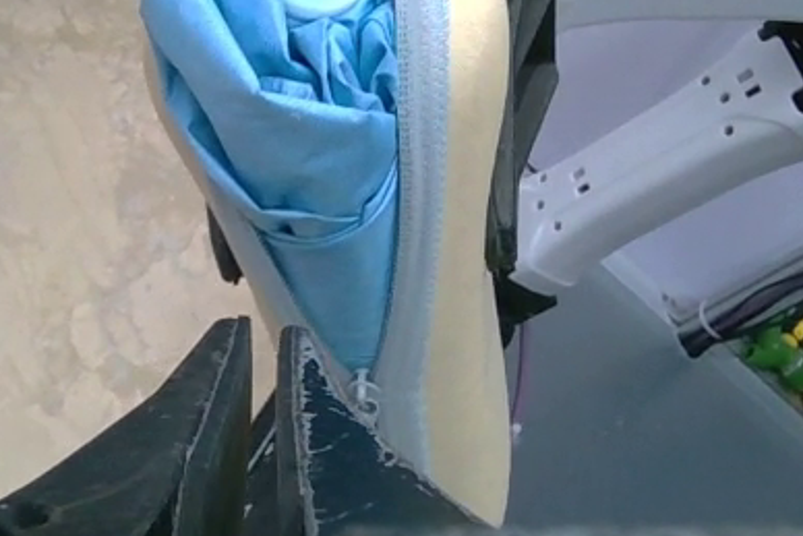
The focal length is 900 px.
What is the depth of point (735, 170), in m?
0.461
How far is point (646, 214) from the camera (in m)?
0.494
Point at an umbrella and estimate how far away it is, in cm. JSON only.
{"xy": [263, 5], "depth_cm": 14.0}
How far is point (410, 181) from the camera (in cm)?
14.4
